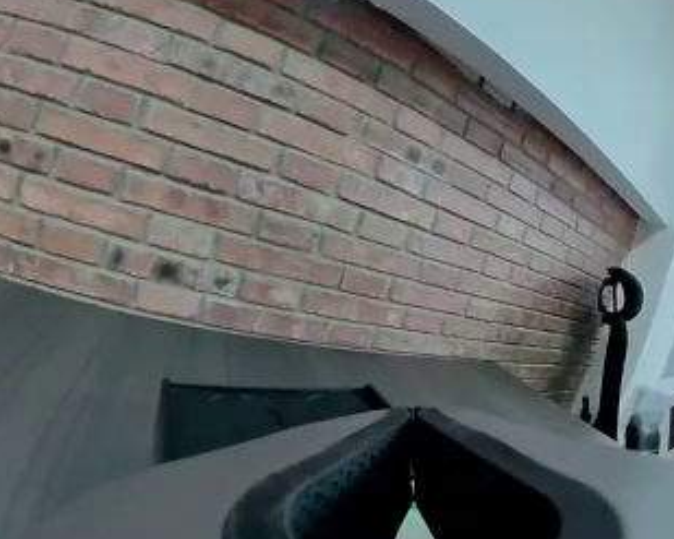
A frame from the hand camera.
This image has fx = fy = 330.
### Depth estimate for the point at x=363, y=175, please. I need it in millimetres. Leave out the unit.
635

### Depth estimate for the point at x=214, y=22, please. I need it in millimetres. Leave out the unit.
482

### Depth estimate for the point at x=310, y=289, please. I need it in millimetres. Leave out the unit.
662

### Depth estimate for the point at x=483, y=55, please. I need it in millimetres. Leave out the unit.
525

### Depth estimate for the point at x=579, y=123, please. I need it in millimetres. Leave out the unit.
605

